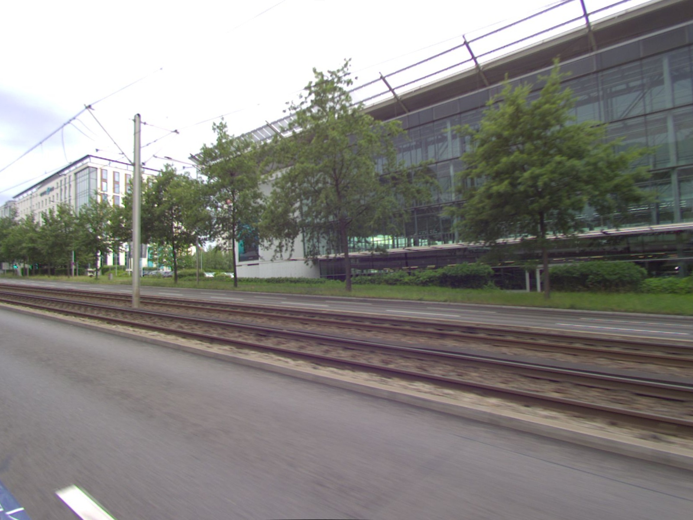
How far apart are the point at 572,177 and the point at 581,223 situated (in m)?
2.49

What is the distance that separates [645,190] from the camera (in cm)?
1875

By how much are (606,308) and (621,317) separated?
1883 mm

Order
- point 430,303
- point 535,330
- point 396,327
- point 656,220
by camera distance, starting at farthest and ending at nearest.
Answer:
point 656,220
point 430,303
point 396,327
point 535,330

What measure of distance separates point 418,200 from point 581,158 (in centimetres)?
874

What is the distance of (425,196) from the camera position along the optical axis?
95.5 ft

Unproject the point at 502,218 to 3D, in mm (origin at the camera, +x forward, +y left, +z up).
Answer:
(20018, -7048, 1833)

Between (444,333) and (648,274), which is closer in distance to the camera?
(444,333)

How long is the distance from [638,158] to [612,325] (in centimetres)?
986

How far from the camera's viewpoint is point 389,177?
2753 cm

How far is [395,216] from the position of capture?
2875cm

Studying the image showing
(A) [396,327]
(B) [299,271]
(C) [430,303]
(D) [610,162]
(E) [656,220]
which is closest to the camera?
(A) [396,327]

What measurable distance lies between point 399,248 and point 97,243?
39.9 meters

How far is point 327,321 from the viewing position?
12.9m

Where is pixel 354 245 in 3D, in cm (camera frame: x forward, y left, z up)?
(2999, -55, 101)

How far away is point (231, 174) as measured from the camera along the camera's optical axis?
126 feet

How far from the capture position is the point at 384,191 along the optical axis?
2598cm

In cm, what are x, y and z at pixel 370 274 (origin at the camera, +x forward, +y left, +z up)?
(4396, -233, -139)

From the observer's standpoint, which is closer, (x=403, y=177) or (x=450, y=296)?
(x=450, y=296)

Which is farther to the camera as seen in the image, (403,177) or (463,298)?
(403,177)

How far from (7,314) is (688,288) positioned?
97.2ft

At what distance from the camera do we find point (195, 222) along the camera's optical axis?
33139 millimetres

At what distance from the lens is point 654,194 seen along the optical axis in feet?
57.7
